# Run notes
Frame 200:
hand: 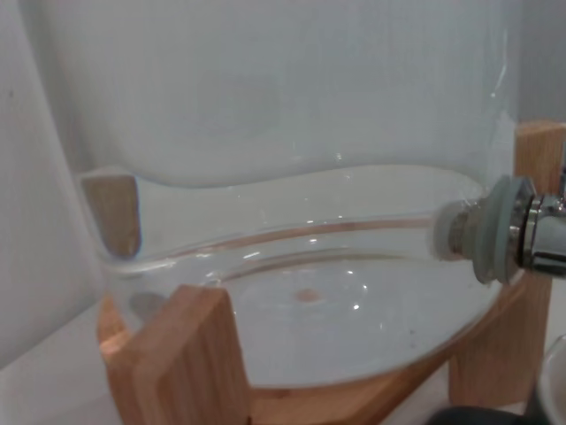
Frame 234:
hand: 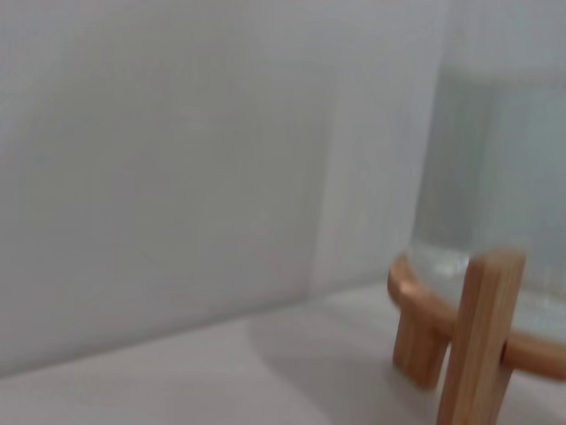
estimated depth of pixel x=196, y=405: 33.1 cm
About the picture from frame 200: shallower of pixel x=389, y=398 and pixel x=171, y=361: Pixel x=171, y=361
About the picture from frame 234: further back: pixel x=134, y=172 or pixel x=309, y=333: Pixel x=309, y=333
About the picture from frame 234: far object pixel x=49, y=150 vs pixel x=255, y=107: Pixel x=255, y=107
